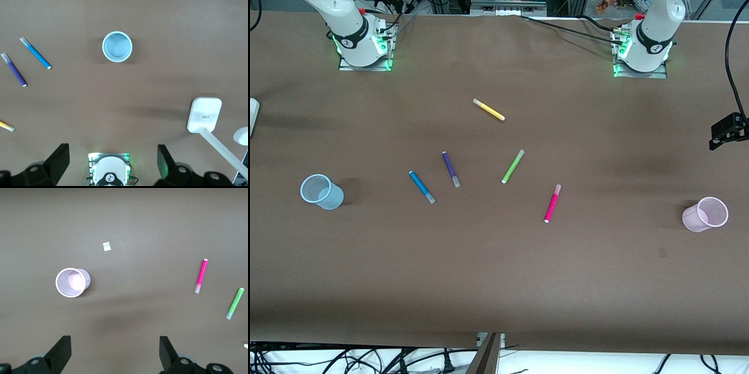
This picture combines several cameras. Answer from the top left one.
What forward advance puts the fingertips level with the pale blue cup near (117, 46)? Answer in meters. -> Roughly 0.393 meters.
